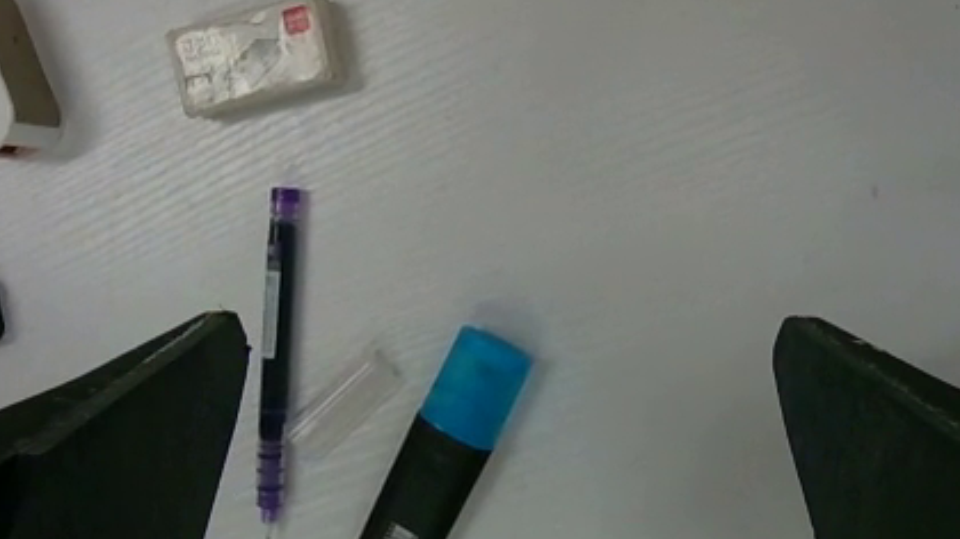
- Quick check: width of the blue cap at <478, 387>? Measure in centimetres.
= 2.6
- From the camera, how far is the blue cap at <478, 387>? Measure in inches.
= 11.2
